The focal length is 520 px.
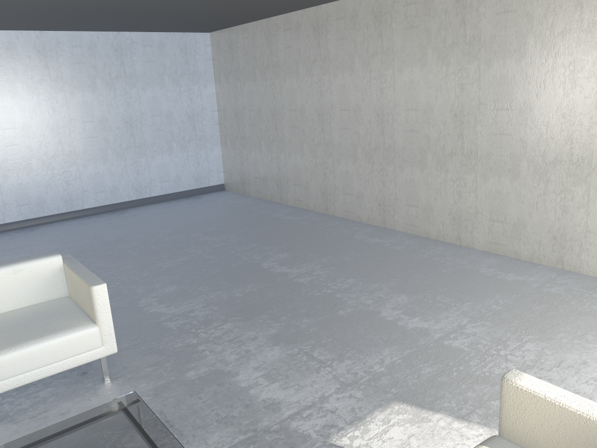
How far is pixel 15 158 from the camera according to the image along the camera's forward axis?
6.72 m

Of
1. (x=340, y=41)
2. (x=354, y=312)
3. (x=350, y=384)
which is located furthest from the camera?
(x=340, y=41)

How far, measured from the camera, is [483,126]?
15.2 ft

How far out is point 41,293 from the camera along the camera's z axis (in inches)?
130

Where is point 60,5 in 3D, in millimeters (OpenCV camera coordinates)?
(-2290, -2105, 4984)

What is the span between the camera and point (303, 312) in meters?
3.80

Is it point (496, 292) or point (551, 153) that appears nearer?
point (496, 292)

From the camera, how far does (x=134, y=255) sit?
17.9 feet

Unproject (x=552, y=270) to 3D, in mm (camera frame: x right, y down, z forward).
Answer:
(2122, 386, 4311)

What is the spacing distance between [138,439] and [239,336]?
132 cm

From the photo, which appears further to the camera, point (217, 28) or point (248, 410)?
point (217, 28)

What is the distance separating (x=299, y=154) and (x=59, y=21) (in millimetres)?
3242

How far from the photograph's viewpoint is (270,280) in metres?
4.49

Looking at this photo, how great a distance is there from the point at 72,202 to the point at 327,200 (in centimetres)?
360

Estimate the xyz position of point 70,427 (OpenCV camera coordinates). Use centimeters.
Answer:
(-102, 92, 233)

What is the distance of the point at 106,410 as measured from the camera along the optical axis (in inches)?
95.8

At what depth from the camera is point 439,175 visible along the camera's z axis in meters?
5.13

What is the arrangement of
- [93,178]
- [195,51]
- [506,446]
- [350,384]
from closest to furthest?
1. [506,446]
2. [350,384]
3. [93,178]
4. [195,51]

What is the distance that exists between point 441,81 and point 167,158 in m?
4.60

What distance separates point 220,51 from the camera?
792 cm

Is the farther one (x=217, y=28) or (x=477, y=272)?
(x=217, y=28)

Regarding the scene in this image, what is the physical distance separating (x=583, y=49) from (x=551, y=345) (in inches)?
88.1

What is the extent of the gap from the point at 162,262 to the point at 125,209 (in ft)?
9.43
